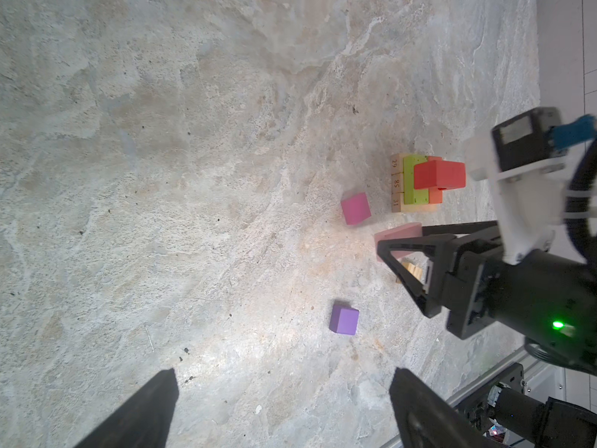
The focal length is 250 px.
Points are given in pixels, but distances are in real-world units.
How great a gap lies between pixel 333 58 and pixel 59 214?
1.045 ft

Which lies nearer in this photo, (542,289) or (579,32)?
(542,289)

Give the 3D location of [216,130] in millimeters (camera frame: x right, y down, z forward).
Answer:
(-82, -85, 247)

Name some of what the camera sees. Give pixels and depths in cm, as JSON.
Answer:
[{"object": "wood block tower", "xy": [427, 182], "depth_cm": 32.5}]

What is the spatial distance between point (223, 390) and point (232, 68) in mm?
304

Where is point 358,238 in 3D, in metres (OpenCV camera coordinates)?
(0.076, 0.020, 0.332)

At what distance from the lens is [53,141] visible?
18.6 centimetres

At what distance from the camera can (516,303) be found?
0.177 metres

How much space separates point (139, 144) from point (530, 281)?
1.023ft

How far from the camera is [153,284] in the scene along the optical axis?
0.216 metres

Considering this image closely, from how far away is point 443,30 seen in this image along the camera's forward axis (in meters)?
0.423

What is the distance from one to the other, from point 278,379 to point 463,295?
0.665ft

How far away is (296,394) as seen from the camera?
11.13 inches

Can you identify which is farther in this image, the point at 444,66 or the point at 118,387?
the point at 444,66

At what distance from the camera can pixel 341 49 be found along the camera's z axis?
0.325m

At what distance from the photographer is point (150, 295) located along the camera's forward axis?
21.4cm

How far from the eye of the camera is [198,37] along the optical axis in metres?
0.242

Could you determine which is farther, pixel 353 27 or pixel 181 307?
pixel 353 27
